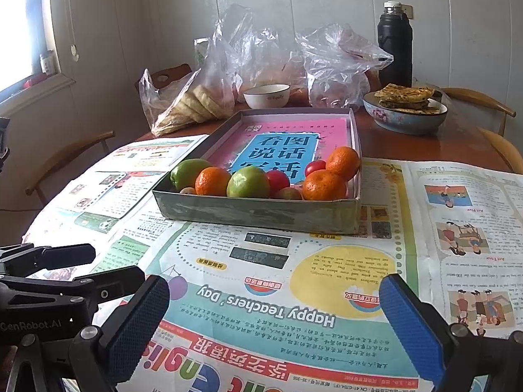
For the green fruit @ (249, 181), is its width over 0.07 meters? Answer in JSON. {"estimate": false}
As seen in the photo, which lies farther from the camera: the white bowl @ (268, 96) or the green fruit @ (249, 181)? Answer in JSON. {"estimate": "white bowl"}
Along the viewing direction, how far away is the orange @ (212, 179)? Answer in meters. Answer in JSON. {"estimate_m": 0.260}
